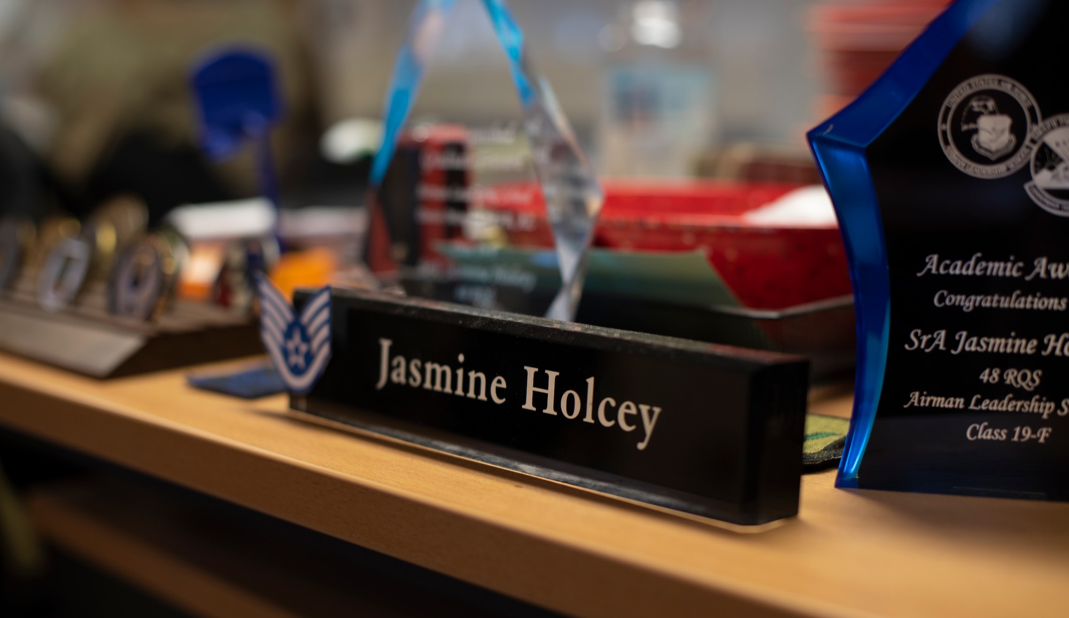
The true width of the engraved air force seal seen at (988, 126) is 1.6in.
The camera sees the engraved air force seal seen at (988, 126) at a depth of 22.4in.
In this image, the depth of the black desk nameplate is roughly 22.8in.
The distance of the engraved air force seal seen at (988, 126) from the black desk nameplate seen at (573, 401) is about 7.8in.
